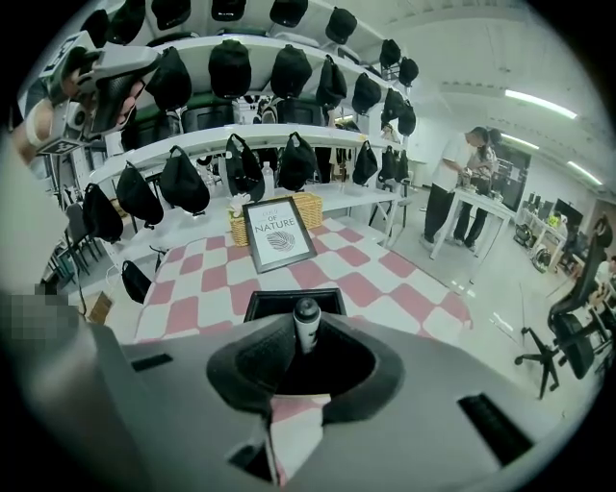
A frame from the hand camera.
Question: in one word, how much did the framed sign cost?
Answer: unknown

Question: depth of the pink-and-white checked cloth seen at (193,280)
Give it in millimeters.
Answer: About 295 millimetres.

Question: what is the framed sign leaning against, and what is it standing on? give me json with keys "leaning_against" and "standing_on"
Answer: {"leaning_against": "wicker basket", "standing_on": "checked tablecloth"}

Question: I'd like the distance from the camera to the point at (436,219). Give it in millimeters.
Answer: About 1307 millimetres.

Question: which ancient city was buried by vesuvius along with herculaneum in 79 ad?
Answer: pompeii

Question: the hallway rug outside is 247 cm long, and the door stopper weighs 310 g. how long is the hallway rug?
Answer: the hallway rug is 247 cm long.

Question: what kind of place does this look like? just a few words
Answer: a bright indoor workspace

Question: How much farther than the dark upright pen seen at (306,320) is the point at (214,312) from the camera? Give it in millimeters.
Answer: About 136 millimetres.

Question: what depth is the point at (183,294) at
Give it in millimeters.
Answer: About 255 millimetres.

